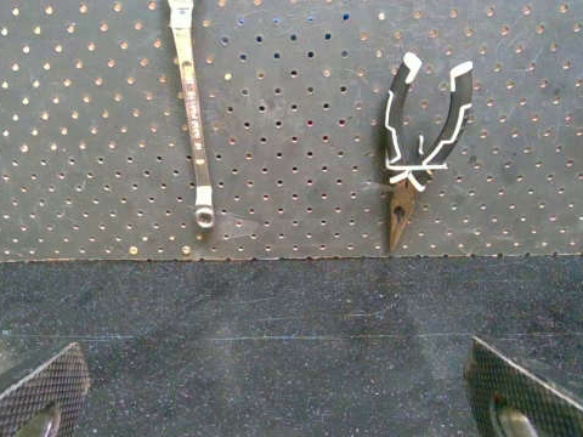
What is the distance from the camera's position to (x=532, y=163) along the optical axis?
1.130ft

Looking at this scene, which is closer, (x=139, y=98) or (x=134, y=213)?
(x=139, y=98)

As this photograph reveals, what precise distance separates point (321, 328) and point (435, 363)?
0.083m

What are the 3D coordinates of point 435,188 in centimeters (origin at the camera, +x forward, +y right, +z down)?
(35.3, 12.5, -2.6)

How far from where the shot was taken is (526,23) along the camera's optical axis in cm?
29.7

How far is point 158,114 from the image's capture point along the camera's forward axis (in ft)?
1.034

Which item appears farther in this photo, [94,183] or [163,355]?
[94,183]

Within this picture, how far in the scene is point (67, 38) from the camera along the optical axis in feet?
0.940

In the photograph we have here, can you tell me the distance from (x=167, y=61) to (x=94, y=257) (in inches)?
8.01

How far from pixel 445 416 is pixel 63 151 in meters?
0.350

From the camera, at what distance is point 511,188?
0.354m

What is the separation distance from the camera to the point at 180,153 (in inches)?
13.01

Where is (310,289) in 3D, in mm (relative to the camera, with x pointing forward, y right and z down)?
(345, 16, 62)

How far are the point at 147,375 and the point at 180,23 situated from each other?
24.4 centimetres

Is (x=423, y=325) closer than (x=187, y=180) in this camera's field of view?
Yes

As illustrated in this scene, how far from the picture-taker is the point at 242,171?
0.339m

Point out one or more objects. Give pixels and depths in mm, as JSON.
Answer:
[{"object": "slim wrench", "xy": [193, 115], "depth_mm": 305}]

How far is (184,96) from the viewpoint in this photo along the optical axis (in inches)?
11.63
